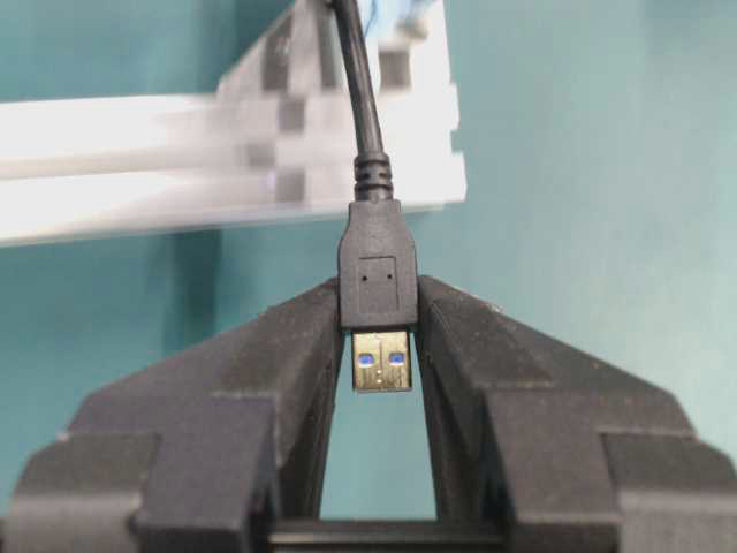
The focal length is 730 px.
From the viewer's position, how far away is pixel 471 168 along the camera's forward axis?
0.220 meters

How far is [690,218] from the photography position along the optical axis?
0.766 feet

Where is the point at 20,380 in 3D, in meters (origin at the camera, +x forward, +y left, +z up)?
(0.105, 0.048, -0.016)

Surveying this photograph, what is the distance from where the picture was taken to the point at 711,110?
0.235 m

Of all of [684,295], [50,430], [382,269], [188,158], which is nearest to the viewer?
[50,430]

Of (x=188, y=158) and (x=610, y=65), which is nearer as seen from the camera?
(x=188, y=158)

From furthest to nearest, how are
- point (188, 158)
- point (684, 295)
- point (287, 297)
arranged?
point (684, 295)
point (287, 297)
point (188, 158)

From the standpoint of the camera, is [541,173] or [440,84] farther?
[541,173]

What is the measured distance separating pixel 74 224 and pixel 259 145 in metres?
0.048

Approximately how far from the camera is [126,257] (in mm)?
202

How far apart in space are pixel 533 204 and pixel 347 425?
8.7 centimetres

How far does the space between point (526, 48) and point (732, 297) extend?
0.104 m

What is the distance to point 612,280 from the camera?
0.749ft

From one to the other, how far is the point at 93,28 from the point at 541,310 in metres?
0.144

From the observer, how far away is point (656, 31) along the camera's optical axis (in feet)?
0.759

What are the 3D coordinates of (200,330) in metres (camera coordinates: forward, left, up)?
(0.146, 0.031, -0.012)

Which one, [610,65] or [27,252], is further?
[610,65]

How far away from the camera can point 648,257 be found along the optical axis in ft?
0.757

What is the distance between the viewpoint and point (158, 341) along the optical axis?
12.4 centimetres

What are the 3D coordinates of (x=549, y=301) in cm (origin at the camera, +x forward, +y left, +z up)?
(22.5, -6.0, -0.9)

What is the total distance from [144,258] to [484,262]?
9.9 cm

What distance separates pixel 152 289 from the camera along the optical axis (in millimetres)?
204

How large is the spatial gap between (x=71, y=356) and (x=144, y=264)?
0.090 meters
